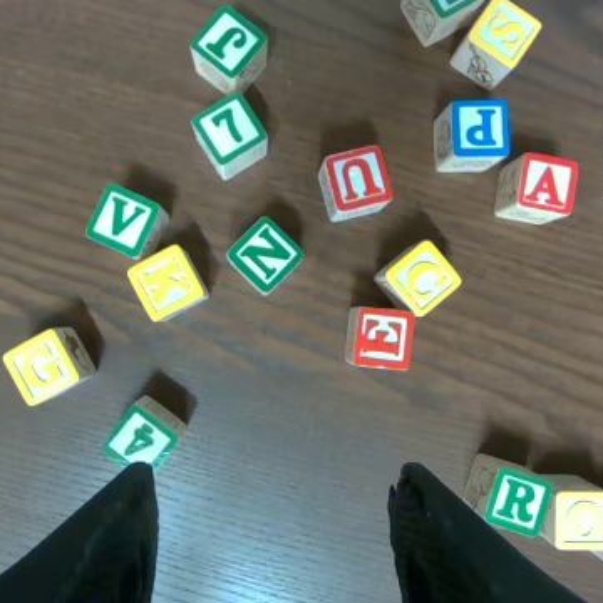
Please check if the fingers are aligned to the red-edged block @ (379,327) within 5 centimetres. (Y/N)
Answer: N.
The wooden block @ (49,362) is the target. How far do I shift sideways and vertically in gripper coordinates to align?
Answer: Left 11.1 centimetres, down 7.6 centimetres.
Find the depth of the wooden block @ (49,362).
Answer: 27.3 centimetres.
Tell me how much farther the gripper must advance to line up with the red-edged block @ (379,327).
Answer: 17.3 centimetres.
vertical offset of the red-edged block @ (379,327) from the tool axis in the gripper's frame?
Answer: Down 6.2 centimetres.
